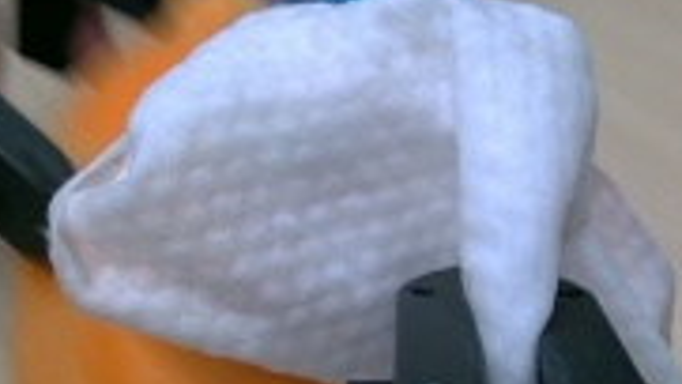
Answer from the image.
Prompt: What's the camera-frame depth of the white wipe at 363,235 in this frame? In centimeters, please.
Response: around 10.2 centimeters

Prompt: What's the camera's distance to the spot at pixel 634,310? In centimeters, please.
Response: around 10.6 centimeters

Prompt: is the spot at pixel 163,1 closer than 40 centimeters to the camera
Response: yes

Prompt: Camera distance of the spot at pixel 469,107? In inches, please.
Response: around 3.8 inches

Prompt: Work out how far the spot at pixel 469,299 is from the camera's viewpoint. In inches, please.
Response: around 3.6 inches

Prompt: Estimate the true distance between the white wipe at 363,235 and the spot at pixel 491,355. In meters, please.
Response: around 0.024 meters

